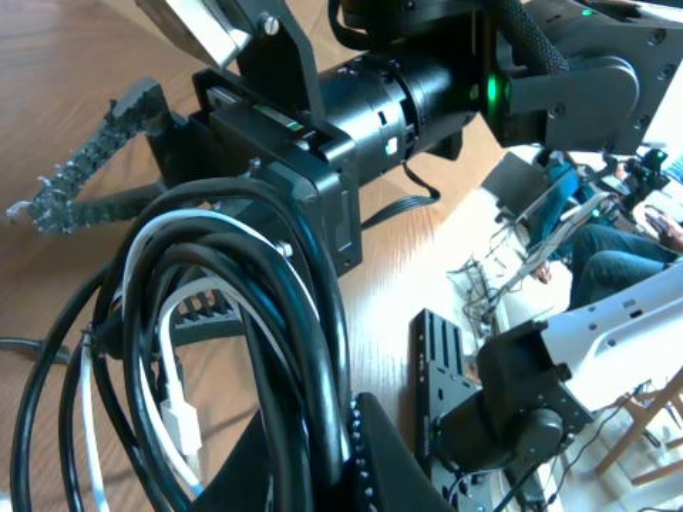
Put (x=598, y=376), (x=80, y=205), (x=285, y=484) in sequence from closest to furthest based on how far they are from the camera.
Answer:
(x=285, y=484) < (x=80, y=205) < (x=598, y=376)

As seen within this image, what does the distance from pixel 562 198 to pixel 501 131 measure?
323.0 centimetres

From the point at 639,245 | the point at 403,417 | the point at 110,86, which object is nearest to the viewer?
the point at 403,417

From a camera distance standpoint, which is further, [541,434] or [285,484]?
[541,434]

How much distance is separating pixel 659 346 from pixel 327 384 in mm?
344

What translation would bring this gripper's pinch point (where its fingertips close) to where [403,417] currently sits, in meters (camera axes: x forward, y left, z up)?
(0.390, -0.069, -0.135)

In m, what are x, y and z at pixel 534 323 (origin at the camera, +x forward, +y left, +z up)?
(0.387, -0.158, -0.056)

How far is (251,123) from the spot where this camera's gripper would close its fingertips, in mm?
123

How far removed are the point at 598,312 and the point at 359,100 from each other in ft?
0.899

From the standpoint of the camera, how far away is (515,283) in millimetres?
2722

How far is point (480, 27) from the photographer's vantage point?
0.691 feet

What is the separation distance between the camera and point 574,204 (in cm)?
306.8

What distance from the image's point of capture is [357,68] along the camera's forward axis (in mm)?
206

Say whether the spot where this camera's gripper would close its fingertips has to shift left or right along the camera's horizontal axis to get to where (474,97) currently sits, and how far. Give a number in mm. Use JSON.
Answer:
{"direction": "right", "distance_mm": 69}

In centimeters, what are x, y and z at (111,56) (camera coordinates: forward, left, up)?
(67.8, 34.7, 30.1)

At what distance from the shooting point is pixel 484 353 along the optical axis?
406mm

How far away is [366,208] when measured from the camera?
76.4cm

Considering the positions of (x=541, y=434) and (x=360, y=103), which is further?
(x=541, y=434)

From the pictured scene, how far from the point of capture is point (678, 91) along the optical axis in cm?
21.1

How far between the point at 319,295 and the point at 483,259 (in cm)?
303.9

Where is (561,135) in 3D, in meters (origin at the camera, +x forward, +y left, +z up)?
(0.211, -0.098, 0.054)

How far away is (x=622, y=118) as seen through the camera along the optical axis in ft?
0.676

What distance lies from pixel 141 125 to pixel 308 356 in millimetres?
162

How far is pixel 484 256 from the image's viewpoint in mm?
3010

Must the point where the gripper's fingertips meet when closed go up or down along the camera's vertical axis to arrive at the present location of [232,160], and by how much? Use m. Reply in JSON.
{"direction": "up", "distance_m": 0.074}

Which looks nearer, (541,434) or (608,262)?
(541,434)

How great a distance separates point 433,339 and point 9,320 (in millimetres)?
438
